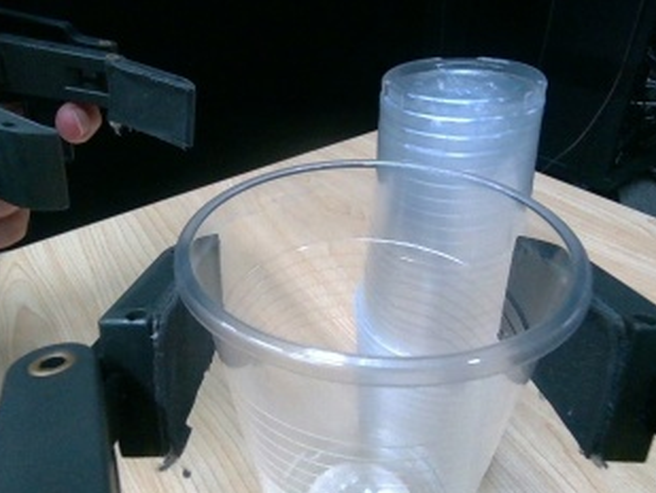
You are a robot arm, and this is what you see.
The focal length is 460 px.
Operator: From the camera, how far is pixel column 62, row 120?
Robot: 0.190 metres.
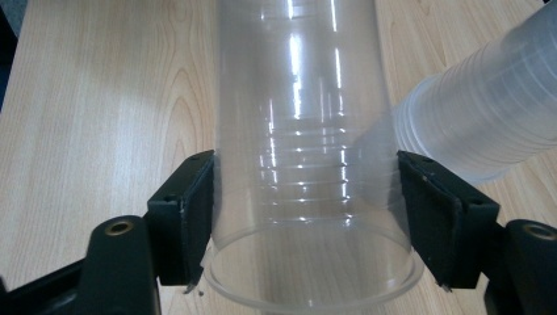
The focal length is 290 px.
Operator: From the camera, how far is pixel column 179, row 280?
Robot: 0.058 metres.
